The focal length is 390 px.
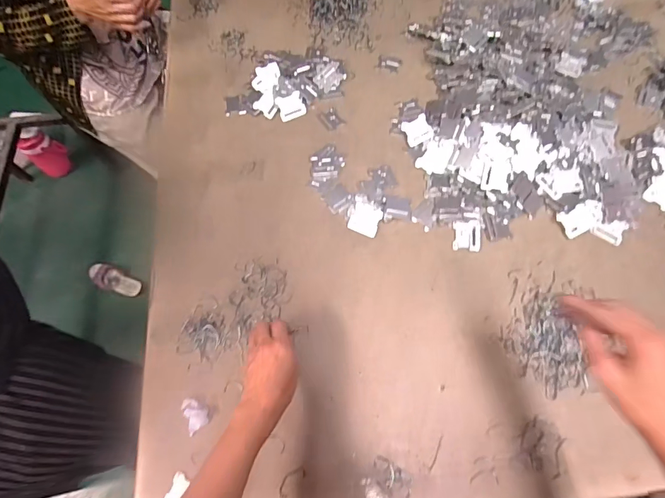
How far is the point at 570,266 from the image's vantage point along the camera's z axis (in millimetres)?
640

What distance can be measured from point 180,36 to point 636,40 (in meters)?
1.000

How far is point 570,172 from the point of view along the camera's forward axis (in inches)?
26.88

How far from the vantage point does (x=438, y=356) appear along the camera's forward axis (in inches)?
23.07

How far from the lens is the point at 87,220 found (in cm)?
171.6

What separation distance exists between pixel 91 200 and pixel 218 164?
1.308 metres

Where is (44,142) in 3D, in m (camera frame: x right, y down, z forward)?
(-1.174, -0.436, 1.597)

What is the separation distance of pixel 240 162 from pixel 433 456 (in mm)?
578

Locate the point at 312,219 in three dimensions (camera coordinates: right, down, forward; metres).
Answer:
(-0.035, -0.051, 0.687)

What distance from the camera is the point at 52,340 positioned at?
535 mm

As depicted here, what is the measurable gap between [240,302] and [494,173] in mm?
487

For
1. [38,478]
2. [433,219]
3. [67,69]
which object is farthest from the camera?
[67,69]

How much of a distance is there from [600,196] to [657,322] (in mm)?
219

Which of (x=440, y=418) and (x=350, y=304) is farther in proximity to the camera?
(x=350, y=304)

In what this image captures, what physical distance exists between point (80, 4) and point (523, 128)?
2.893 ft

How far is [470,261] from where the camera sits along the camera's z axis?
64.6 cm

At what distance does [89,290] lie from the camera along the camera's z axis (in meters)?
1.428

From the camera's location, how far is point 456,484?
0.515 metres

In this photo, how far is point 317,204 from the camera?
0.699 metres

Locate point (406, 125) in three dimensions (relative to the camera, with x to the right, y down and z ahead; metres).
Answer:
(0.142, -0.235, 0.748)

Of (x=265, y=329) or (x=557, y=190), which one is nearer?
(x=265, y=329)

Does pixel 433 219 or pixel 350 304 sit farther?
pixel 433 219

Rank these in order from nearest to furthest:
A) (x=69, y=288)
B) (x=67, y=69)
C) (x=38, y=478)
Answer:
1. (x=38, y=478)
2. (x=67, y=69)
3. (x=69, y=288)
